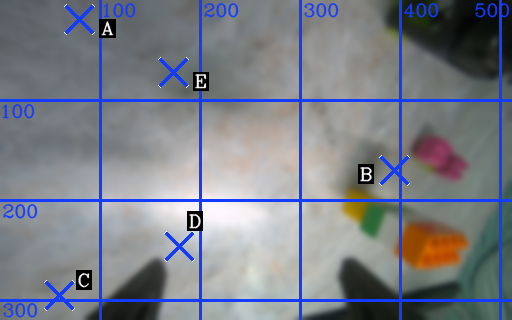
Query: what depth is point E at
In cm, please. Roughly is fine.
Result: approx. 13 cm
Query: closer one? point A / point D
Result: point A
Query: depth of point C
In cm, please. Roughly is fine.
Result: approx. 15 cm
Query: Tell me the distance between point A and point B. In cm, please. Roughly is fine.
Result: approx. 37 cm
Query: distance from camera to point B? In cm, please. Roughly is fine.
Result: approx. 27 cm
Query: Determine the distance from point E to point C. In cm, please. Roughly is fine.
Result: approx. 19 cm
